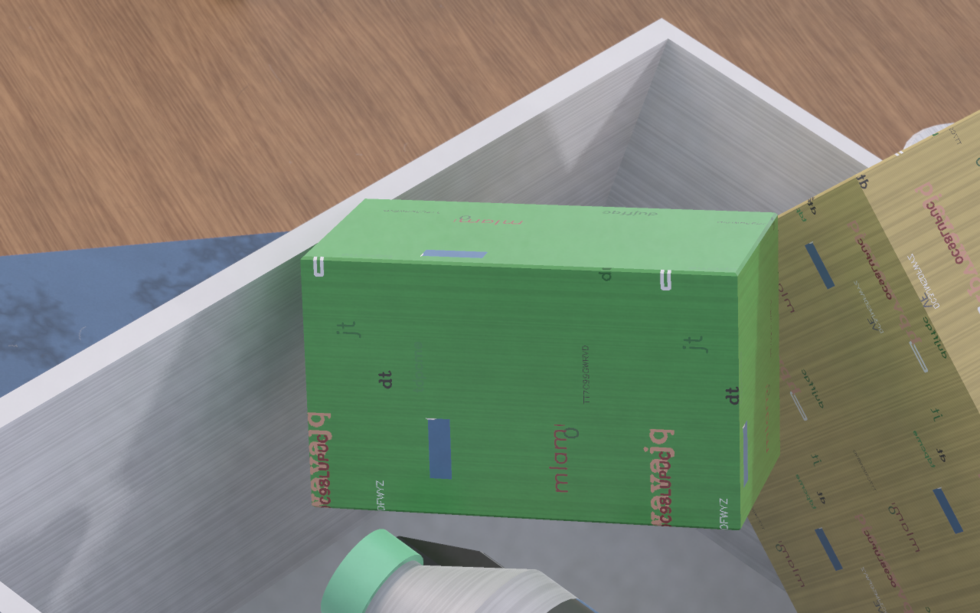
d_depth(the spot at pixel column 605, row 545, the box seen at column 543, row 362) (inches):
10
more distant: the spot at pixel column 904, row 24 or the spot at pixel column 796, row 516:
spot at pixel column 904, row 24
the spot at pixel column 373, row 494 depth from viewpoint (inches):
43
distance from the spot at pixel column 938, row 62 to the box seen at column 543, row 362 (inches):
76
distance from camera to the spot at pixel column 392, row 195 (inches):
45
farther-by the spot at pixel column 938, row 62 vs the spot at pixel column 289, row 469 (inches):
69
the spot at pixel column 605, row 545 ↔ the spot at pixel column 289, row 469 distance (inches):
6
